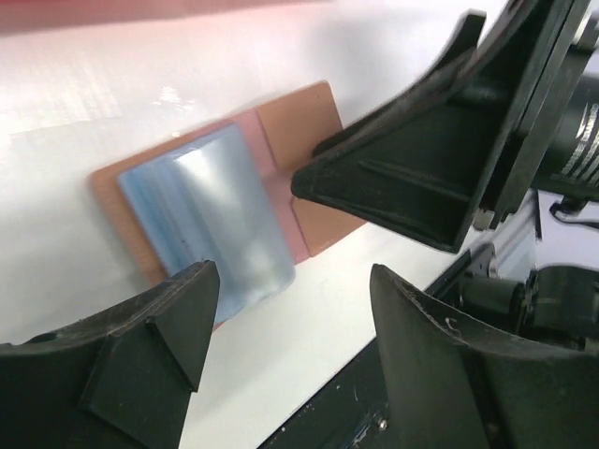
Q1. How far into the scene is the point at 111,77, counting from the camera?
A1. 0.173 m

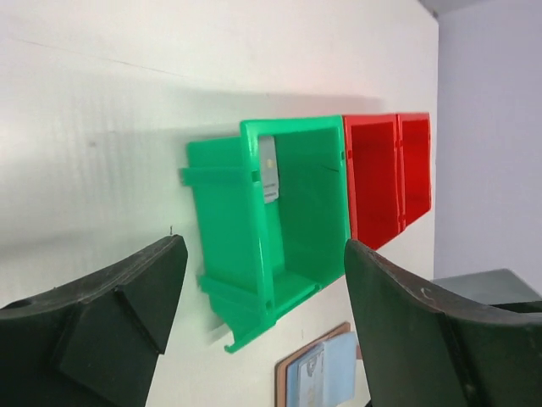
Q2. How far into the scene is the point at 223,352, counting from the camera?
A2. 0.304 m

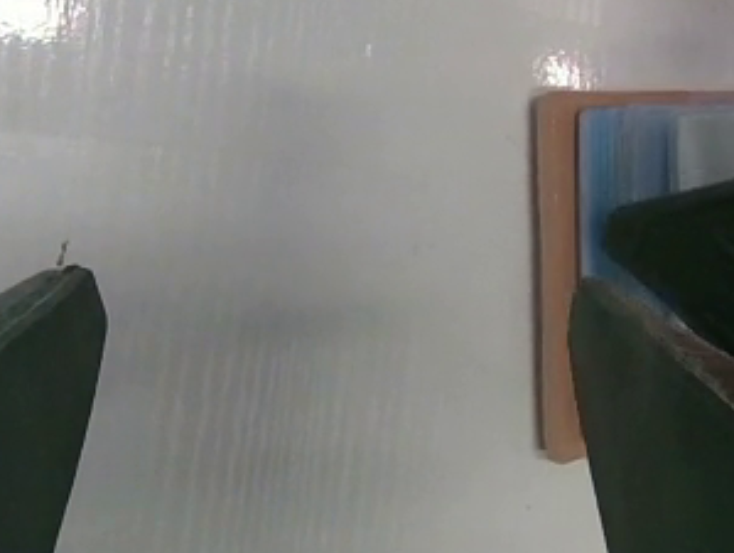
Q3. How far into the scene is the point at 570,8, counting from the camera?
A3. 0.267 m

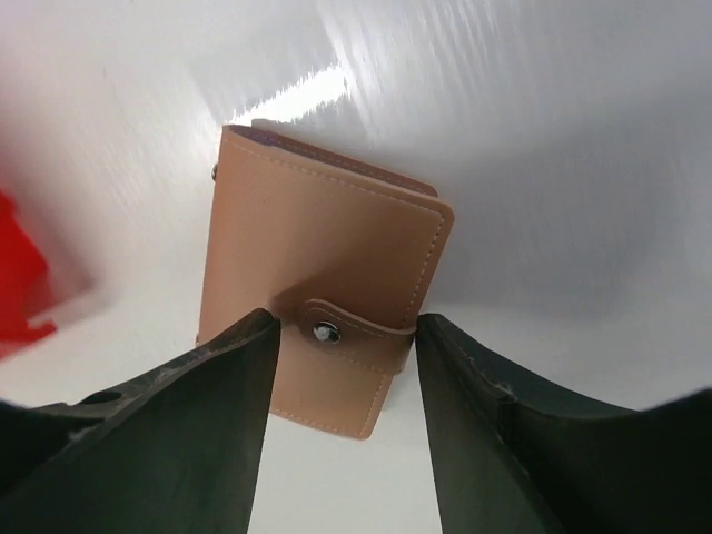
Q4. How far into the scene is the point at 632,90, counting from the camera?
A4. 0.137 m

